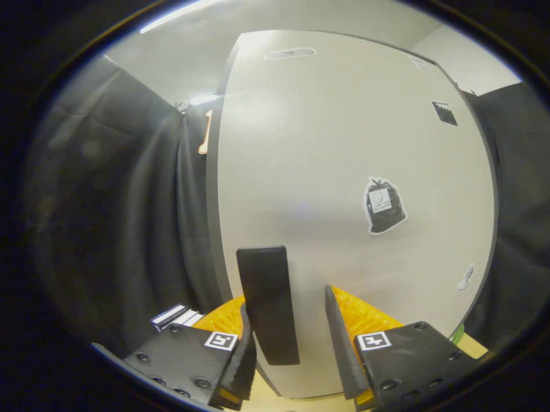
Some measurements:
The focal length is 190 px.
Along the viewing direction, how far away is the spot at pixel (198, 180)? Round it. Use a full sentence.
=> From where the picture was taken, the spot at pixel (198, 180) is about 0.83 m away.
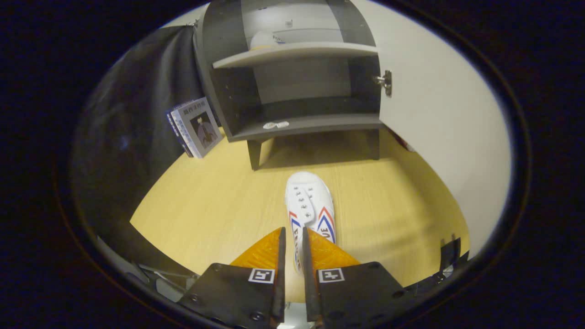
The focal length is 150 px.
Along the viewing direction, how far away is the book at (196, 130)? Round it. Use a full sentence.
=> From where the picture was taken, the book at (196, 130) is about 0.46 m away.
